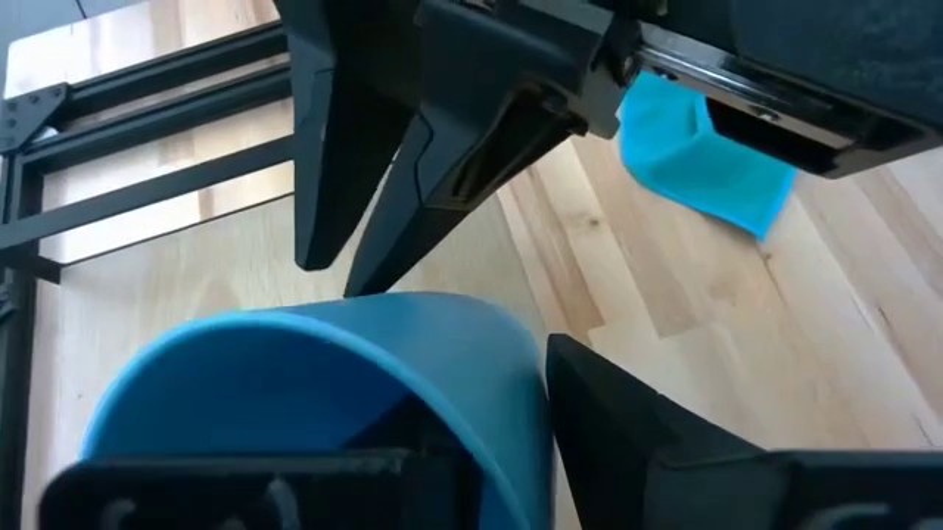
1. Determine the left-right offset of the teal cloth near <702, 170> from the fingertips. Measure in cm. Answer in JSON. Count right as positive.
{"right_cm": 15.1}
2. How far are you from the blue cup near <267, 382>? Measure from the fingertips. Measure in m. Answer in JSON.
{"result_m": 0.054}
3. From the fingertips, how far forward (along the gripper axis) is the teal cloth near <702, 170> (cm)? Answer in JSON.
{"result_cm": 24.9}
